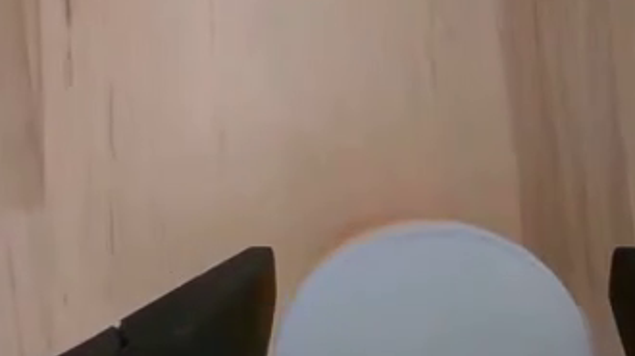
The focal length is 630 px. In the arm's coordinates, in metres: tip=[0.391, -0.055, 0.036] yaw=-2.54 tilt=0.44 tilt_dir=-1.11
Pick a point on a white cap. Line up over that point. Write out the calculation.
White cap: pixel (428, 353)
Going straight down, the gripper lands at: (453, 270)
Error right in the image ≈ -0.008 m
Error up in the image ≈ -0.008 m
Image right, in the arm's axes = (cos(yaw), sin(yaw)) = (cos(-2.54), sin(-2.54)) = (-0.824, -0.566)
Image up, in the arm's axes = (-sin(yaw), cos(yaw)) = (0.566, -0.824)
Move = error right × image right + error up × image up = -0.008 × (-0.824, -0.566) + (-0.008) × (0.566, -0.824) = (0.002, 0.011) m
New position = tip + move = (0.391, -0.055) + (0.002, 0.011) = (0.393, -0.044) m
Length of the move = √(0.002² + 0.011²) = 0.011 m
Already lined up (within 0.02 m)? 0.011 < 0.02, so yes
